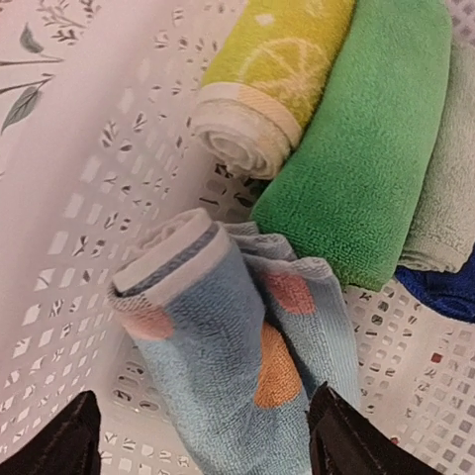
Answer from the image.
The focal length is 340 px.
To group a napkin with the white basket located at (37, 338), which side of the photo, right or left, should it be placed on?
(A) right
(B) left
(B)
Tapping the blue towel located at (474, 296) on its left edge sends it which way, toward the centre or away from the centre of the image?
(A) toward the centre
(B) away from the centre
(B)
